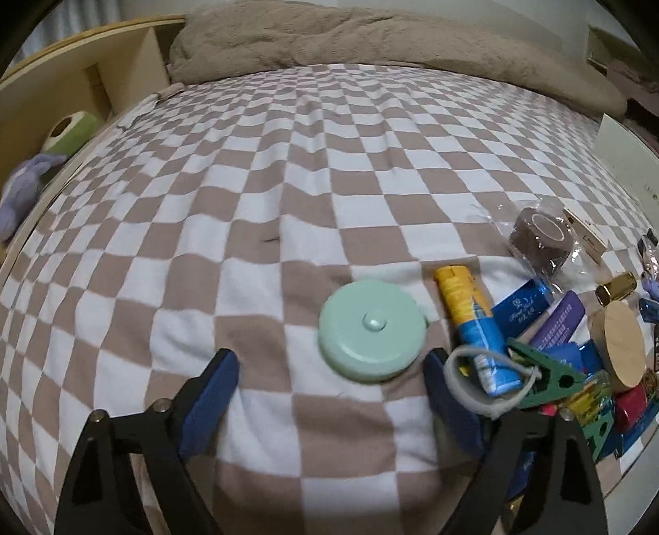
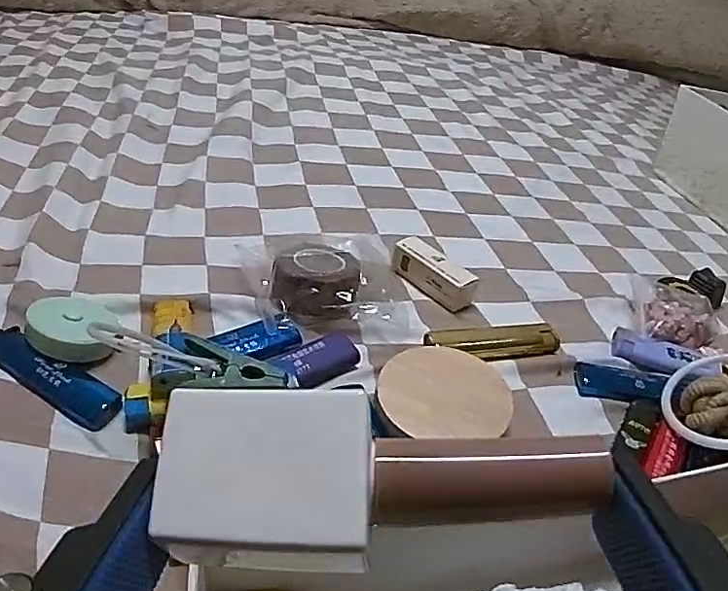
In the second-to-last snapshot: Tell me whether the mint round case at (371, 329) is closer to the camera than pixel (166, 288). Yep
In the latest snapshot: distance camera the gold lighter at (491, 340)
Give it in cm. 32.5
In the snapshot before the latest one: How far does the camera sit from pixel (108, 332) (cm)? 11.0
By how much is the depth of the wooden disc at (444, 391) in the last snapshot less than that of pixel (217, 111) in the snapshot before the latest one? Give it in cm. 6.4
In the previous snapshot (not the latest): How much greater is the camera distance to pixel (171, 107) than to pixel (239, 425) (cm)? 33.1
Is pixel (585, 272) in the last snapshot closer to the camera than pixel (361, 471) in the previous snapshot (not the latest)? Nope
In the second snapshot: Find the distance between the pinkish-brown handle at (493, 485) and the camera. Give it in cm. 10.2
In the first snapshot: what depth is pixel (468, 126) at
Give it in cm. 29.5
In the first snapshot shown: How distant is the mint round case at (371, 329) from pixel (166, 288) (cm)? 11.9
